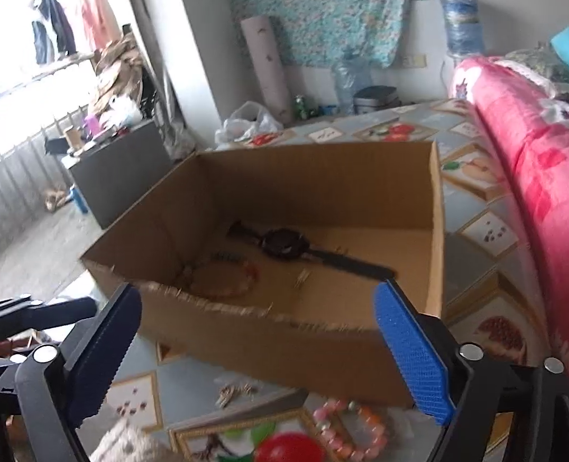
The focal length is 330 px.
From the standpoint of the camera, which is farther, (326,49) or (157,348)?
(326,49)

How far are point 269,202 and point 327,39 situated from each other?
195.2 cm

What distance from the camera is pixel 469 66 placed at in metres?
0.71

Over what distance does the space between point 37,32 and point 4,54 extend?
328 millimetres

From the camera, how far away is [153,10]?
1522 millimetres

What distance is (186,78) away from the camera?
1.79 metres

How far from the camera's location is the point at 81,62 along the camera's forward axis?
2.04m

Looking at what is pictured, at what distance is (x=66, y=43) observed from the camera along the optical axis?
154.5cm

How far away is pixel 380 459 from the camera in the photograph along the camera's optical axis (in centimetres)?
17.8

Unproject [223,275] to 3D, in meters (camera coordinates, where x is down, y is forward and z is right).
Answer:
(0.053, 0.371, -0.069)

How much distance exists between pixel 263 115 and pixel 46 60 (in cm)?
168.2

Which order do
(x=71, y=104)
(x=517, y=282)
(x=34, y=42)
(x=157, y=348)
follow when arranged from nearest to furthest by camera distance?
(x=517, y=282) → (x=157, y=348) → (x=34, y=42) → (x=71, y=104)

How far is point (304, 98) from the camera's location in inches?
84.09

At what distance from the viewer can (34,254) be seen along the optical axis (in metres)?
1.51

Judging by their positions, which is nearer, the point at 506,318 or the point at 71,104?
the point at 506,318

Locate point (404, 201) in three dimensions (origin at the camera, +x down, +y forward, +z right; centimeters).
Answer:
(-3.0, 33.8, 13.1)

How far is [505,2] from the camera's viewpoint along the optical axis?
1280mm

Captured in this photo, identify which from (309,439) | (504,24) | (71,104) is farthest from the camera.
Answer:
(71,104)

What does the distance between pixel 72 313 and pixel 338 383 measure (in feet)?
0.62

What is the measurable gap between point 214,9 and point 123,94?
2.716 ft

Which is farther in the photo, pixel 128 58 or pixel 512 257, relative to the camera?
pixel 128 58

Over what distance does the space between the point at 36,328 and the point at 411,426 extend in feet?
0.91

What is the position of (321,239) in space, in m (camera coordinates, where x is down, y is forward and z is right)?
(0.010, 0.386, 0.044)
